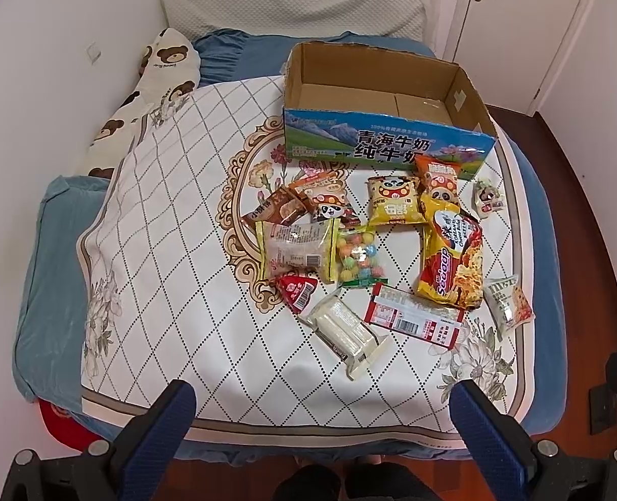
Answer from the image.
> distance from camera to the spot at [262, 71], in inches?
49.0in
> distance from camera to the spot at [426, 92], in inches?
21.2in
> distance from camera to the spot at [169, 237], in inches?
16.7in
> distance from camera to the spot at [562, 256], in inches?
50.2in
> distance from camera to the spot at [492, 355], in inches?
13.4in
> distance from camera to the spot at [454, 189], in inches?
15.4in
